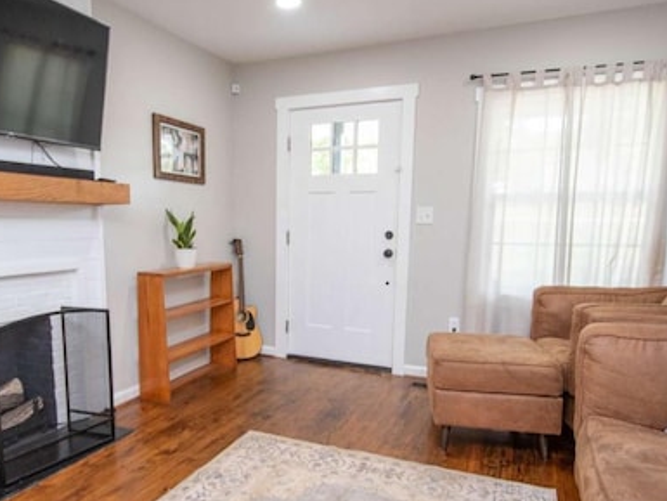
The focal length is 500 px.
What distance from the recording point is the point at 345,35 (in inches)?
144

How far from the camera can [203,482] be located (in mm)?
2131

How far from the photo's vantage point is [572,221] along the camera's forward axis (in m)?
3.43

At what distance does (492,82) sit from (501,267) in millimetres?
1246

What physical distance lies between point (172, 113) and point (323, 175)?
4.08ft

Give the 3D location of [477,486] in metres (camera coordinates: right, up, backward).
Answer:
(0.62, -1.03, -2.24)

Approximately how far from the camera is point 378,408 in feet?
10.4

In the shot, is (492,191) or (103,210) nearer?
(103,210)

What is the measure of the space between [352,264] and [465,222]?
0.89 metres

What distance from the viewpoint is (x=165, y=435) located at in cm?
261

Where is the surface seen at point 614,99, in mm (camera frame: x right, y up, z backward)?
(1693, 912, -3345)

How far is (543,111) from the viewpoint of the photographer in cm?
348

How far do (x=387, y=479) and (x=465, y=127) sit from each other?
2.46m

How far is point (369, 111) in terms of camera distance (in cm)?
394

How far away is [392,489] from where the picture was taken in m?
2.17

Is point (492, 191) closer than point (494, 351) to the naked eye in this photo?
No

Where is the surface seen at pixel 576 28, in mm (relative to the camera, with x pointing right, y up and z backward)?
(1506, 1389, -3448)

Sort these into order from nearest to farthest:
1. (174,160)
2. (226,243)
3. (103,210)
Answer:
(103,210) → (174,160) → (226,243)

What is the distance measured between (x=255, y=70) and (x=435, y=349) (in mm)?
2780

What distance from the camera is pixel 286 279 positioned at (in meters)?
4.23

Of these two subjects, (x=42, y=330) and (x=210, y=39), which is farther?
(x=210, y=39)

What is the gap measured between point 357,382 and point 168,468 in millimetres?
1704

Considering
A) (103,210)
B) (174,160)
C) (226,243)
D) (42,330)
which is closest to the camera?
(42,330)
